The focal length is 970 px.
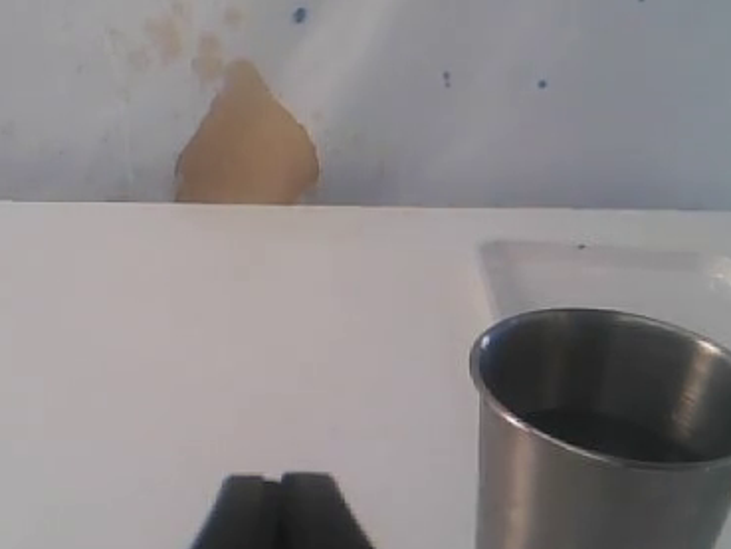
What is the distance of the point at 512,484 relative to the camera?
0.287 meters

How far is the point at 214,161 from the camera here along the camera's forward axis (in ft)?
2.502

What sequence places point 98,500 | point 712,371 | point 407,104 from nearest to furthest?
point 712,371 < point 98,500 < point 407,104

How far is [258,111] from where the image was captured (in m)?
0.750

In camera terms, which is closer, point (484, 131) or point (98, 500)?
point (98, 500)

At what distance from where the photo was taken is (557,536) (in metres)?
0.284

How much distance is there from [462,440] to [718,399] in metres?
0.184

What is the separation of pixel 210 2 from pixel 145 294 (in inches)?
9.55

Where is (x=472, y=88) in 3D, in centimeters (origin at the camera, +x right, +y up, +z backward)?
(8.1, 14.3, -76.2)

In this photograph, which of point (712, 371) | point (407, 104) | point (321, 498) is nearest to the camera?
point (321, 498)

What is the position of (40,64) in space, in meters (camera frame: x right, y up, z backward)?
(-0.242, 0.157, -0.709)

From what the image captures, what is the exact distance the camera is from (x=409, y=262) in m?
0.660

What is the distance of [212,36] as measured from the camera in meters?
0.720

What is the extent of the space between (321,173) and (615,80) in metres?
0.234

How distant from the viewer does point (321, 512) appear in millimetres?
104

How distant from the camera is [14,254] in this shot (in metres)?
0.628

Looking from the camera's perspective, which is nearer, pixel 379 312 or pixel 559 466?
pixel 559 466

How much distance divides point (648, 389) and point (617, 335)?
20mm

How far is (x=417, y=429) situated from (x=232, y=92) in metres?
0.356

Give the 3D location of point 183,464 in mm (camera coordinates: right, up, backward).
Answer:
(-84, -88, -445)

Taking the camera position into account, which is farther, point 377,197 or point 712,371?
point 377,197

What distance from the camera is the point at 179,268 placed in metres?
0.627

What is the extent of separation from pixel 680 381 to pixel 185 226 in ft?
1.433
